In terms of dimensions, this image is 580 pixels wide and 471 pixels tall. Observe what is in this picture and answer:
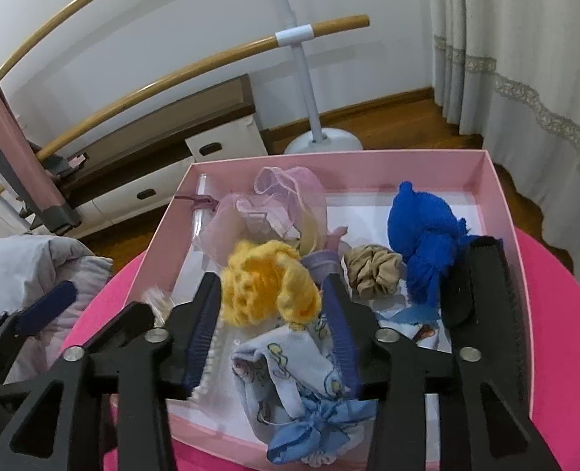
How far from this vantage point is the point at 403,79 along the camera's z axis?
1.333m

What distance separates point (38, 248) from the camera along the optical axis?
0.454 metres

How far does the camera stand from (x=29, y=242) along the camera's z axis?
45.9 cm

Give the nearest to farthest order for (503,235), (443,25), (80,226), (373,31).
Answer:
(503,235)
(443,25)
(373,31)
(80,226)

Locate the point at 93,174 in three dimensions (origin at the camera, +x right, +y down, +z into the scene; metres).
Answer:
(-0.894, -0.259, 1.071)

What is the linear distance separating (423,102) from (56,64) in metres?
2.015

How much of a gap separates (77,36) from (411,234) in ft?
4.870

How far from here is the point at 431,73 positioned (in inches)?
51.50

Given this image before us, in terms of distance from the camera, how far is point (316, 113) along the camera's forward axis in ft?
3.692

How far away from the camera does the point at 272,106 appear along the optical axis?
4.365 ft

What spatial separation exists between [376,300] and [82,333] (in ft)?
0.960

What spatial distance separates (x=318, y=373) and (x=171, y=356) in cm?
7.7

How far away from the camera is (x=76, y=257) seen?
22.65 inches

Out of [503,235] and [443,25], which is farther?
[443,25]

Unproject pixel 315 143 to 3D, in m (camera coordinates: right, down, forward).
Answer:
(0.120, -0.422, 1.278)

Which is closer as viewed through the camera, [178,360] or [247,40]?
[178,360]

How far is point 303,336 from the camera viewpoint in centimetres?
13.9

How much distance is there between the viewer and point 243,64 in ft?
3.665

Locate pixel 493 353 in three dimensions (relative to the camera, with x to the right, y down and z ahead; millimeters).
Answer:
(108, 65, 115)

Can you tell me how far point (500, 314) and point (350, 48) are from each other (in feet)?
4.620

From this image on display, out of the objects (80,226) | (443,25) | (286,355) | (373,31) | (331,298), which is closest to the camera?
(331,298)

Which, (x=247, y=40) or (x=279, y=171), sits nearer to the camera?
(x=279, y=171)

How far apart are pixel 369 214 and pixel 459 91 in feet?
4.097
